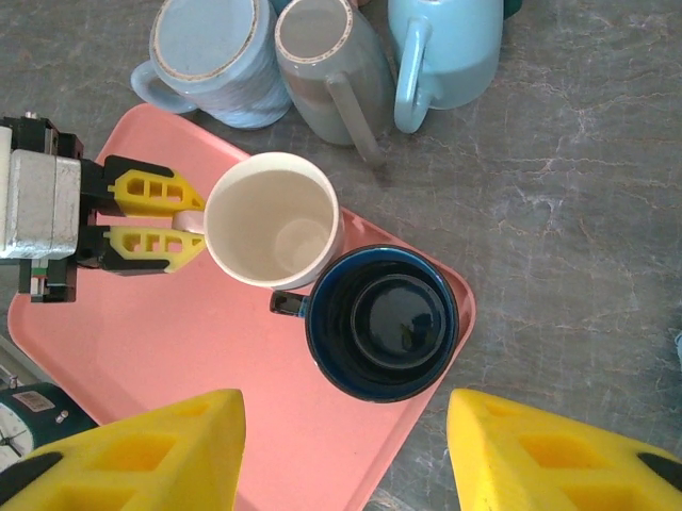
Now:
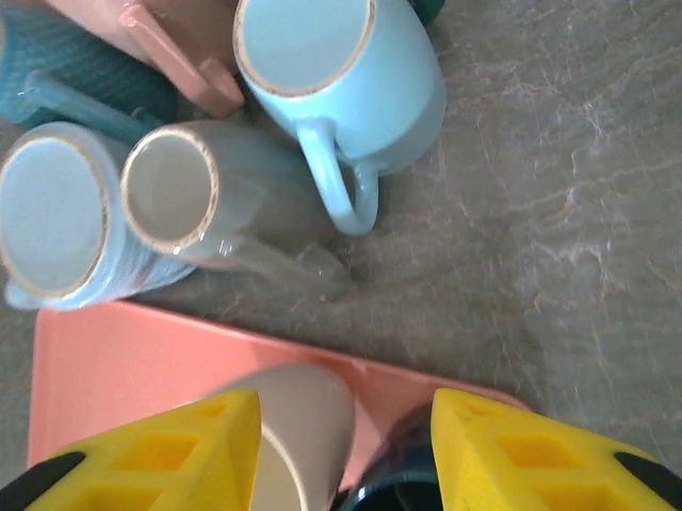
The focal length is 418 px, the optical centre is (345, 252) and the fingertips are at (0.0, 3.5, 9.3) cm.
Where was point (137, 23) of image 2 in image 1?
out of view
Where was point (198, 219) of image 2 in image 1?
[325, 51]
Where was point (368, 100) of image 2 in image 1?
[457, 25]
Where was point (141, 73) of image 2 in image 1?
out of view
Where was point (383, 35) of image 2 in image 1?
out of view
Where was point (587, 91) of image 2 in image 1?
[585, 102]
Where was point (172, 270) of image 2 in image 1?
[270, 105]
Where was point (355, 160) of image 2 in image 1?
[426, 76]
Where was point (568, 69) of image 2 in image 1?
[578, 85]
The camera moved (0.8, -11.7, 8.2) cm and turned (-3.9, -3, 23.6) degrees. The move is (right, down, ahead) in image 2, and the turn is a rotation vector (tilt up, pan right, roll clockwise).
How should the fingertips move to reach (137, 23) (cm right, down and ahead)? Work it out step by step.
Same point in image 1: out of view, so can't triangulate
Estimated depth ≈ 20.3 cm
Right of the camera = (x - centre x) · depth / focal length = (137 - 345) · 20.3 / 418 = -10.1 cm
Down from the camera = (y - centre y) · depth / focal length = (23 - 252) · 20.3 / 418 = -11.1 cm
From the fingertips = (right, down, depth) - fingertips = (-10.1, -11.1, 20.3) - (0.0, 3.5, 9.3) = (-10.1, -14.6, 11.0) cm
If I closed now, would that point be between the fingertips? no
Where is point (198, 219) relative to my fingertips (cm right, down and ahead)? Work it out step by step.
Same point in image 1: (325, 51)
Lens distortion: small
With the camera's turn undone = (325, 51) rotated by (3.9, 3, -23.6) degrees = (259, 38)
Disparity in y = 38 - 219 = -181 px
Pixels from centre = 38 - 252 = -214 px
Depth = (focal length · move down - pixels from centre · move ahead) / disparity = (418 · (-11.7) - (-214) · 8.2) / (-181) = (-4890.6 - (-1754.8)) / (-181) = -3135.8 / (-181) = 17.3 cm
Right of the camera = (x - centre x) · depth / focal length = (198 - 345) · 17.3 / 418 = -6.1 cm
Down from the camera = (y - centre y) · depth / focal length = (219 - 252) · 17.3 / 418 = -1.4 cm
From the fingertips = (right, down, depth) - fingertips = (-6.1, -1.4, 17.3) - (0.0, 3.5, 9.3) = (-6.1, -4.9, 8.0) cm
If I closed now, would that point be between the fingertips? no
